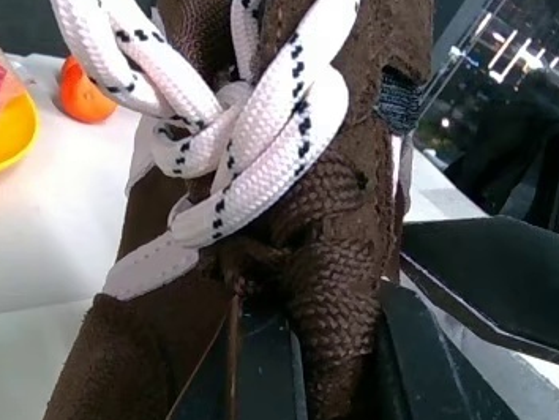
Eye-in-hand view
The estimated depth of point (329, 311) from the camera is 7.3cm.
From the viewpoint of this photo, point (294, 195) is 7.7cm away.
Point (501, 322) and point (329, 311) are 6.8cm apart.
